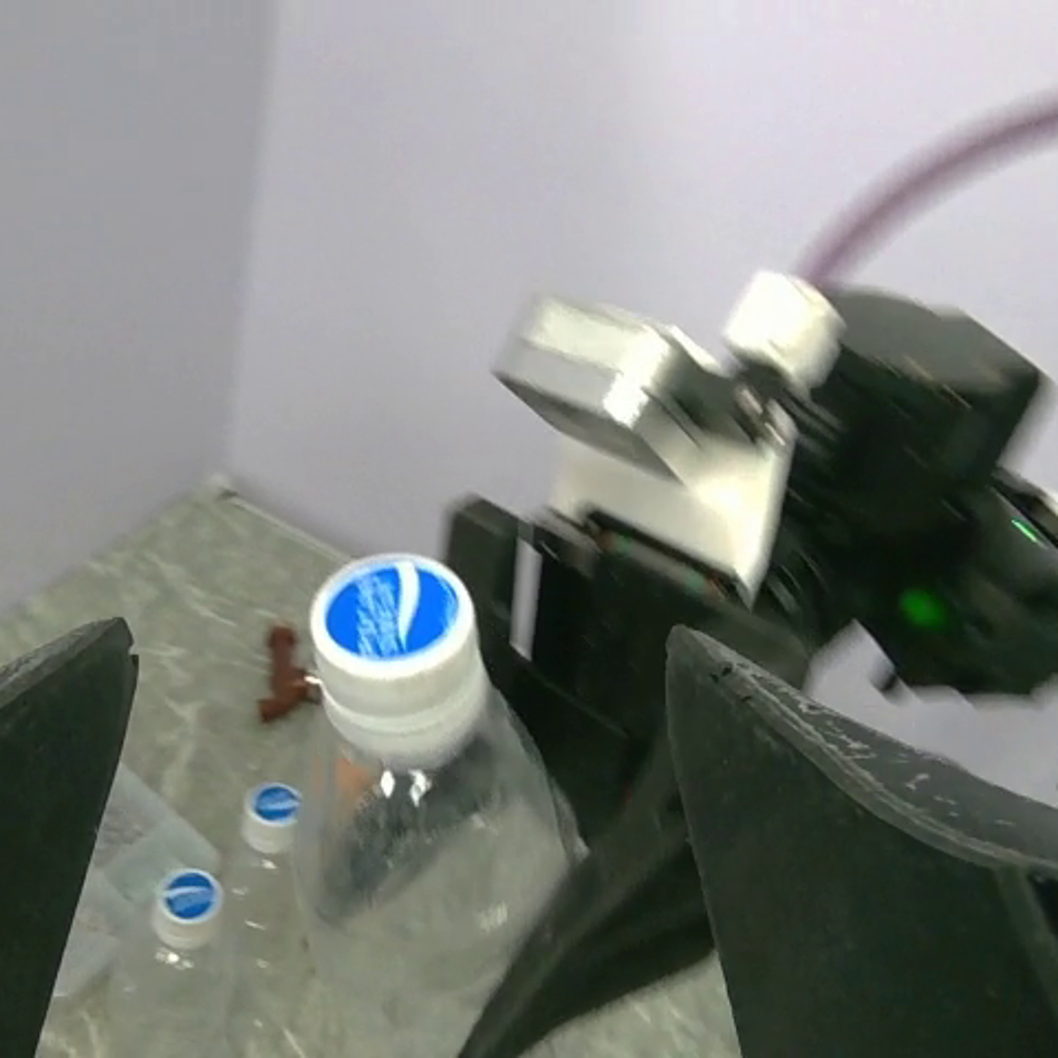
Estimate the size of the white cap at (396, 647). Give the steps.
Physical size: about 3.9 cm
Opposite edges: (379, 555), (418, 761)
Apparent size = sqrt((418 - 379)^2 + (761 - 555)^2) = 210 px
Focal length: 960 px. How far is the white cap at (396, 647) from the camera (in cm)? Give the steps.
Depth = focal length * physical size / apparent size = 960 * 3.9 / 210 = 17.8 cm
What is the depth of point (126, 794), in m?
0.695
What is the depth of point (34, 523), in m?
0.828
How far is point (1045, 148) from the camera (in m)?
0.619
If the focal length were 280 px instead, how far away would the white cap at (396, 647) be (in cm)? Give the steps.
Depth = focal length * physical size / apparent size = 280 * 3.9 / 210 = 5.2 cm
